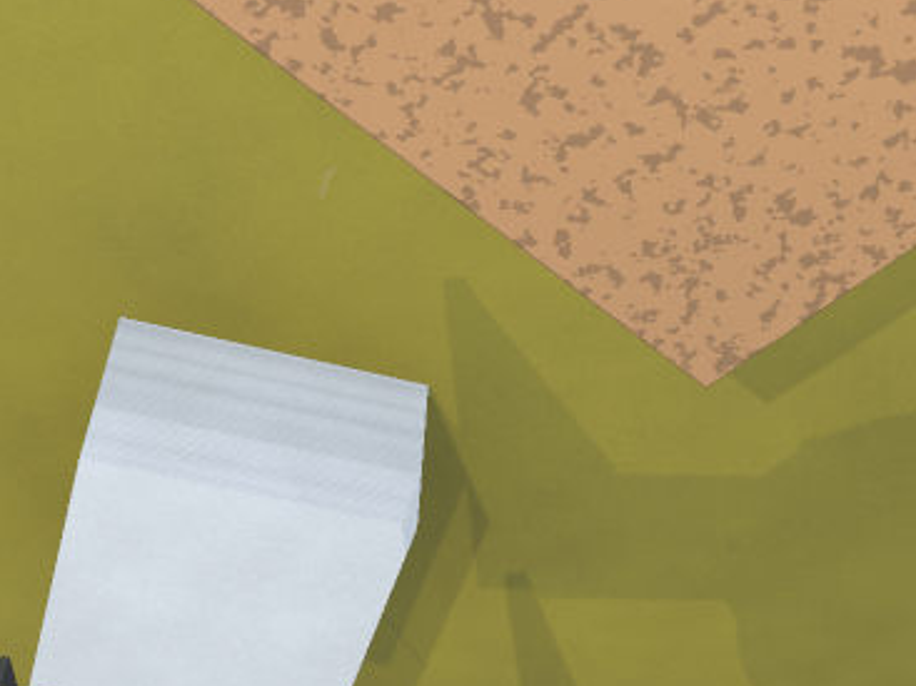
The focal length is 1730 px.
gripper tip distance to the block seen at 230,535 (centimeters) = 13.3
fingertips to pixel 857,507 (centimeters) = 17.4
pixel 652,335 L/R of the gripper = right
